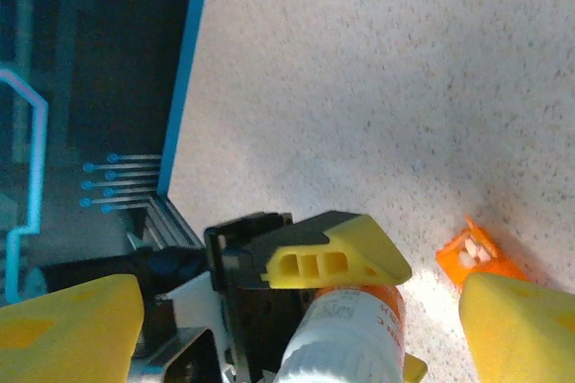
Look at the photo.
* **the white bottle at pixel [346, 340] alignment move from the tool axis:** Right: 0.6 in, down: 1.7 in.
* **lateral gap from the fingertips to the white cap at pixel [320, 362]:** Right: 0.3 in.
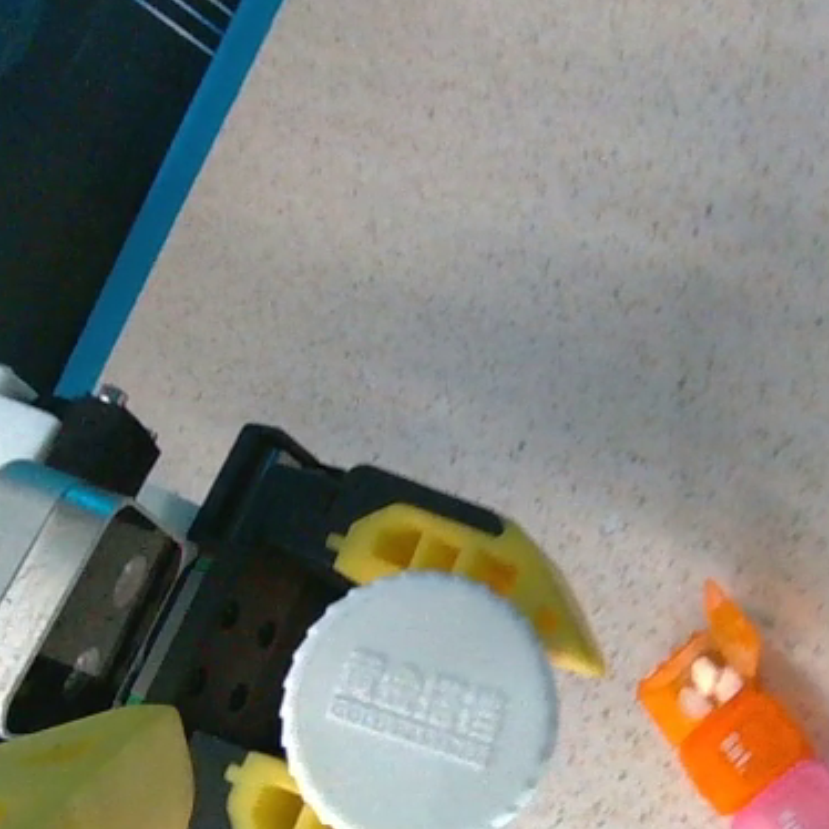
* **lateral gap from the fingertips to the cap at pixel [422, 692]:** Left: 0.5 in.
